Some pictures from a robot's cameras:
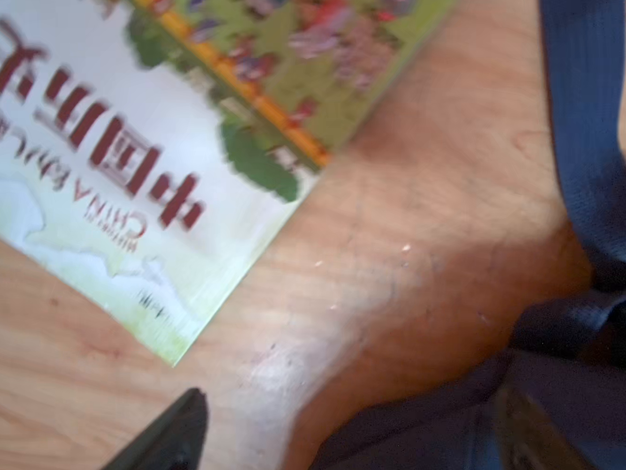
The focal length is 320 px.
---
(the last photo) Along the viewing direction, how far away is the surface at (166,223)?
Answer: 13.5cm
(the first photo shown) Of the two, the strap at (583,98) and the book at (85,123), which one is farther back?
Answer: The book
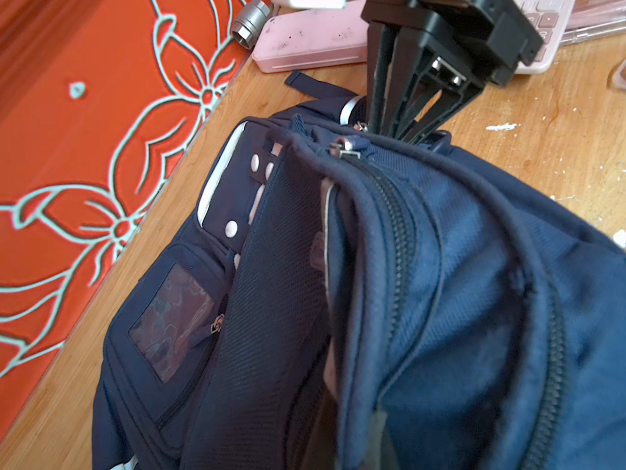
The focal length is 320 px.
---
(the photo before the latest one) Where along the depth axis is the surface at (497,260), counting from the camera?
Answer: 12.7cm
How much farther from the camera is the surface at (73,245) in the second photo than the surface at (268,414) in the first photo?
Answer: 29.6cm
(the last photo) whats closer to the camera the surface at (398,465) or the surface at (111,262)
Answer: The surface at (398,465)
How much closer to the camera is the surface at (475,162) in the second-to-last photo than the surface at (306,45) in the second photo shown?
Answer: 31.4cm
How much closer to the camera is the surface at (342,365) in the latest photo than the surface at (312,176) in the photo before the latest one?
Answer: 3.7cm
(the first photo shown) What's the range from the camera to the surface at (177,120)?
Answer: 12.3cm
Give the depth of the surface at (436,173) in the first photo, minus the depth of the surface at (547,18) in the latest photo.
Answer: -16.9cm
